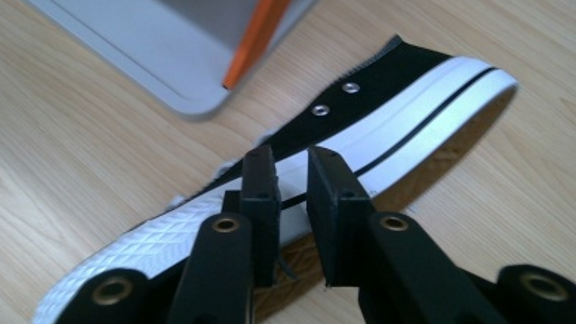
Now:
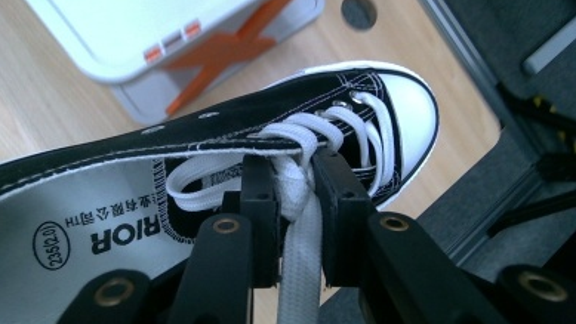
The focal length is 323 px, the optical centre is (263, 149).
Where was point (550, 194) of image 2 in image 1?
out of view
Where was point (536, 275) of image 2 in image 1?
on the gripper
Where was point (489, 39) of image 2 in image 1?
out of view
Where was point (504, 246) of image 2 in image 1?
out of view
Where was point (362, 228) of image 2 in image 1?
on the gripper
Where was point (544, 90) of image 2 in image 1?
out of view
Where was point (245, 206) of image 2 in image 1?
on the gripper
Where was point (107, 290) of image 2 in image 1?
on the gripper
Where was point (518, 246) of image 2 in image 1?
out of view
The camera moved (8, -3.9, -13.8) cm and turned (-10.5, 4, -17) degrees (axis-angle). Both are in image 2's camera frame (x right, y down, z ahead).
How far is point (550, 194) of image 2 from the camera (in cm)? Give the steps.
Match in image 1: out of view, so can't triangulate
Estimated depth ≈ 128.2 cm
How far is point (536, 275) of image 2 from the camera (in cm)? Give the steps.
Match in image 1: it moves with the camera, so can't triangulate
Estimated depth ≈ 5.7 cm
